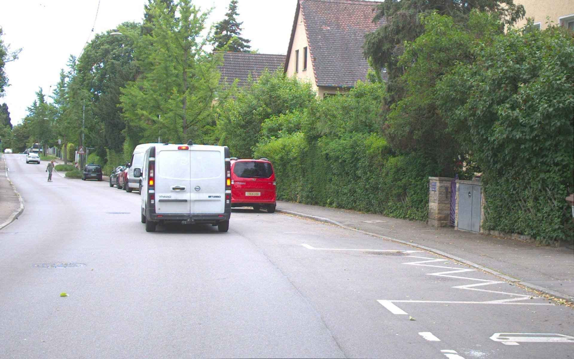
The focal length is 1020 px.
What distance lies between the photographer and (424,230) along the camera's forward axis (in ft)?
79.3

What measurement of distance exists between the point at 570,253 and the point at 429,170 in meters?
7.79

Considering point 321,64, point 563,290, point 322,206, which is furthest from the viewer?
point 321,64

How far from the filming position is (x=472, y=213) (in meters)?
23.5

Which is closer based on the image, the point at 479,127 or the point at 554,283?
the point at 554,283

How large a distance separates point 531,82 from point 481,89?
130 cm

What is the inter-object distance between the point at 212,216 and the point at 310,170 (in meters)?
15.9

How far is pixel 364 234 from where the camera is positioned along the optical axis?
23754 millimetres

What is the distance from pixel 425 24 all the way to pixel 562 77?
6325mm

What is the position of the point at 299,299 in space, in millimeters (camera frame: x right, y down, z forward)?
(167, 1456, 12219)

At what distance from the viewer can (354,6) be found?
200 feet

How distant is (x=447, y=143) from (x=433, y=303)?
1542 cm

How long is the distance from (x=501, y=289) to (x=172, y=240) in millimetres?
9372

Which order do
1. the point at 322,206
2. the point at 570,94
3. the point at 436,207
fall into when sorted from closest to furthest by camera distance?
the point at 570,94
the point at 436,207
the point at 322,206

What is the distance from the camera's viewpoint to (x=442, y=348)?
897 cm

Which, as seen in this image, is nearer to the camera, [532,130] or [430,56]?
[532,130]

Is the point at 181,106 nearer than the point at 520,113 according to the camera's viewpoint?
No

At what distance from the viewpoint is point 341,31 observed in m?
59.2

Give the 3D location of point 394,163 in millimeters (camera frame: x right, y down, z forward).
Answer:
(3017, -327, 28207)

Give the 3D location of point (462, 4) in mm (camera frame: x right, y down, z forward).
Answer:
(4570, -4385, 26359)

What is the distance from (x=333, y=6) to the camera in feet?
199

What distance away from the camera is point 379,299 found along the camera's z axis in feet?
39.9

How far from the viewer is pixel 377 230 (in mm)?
24845
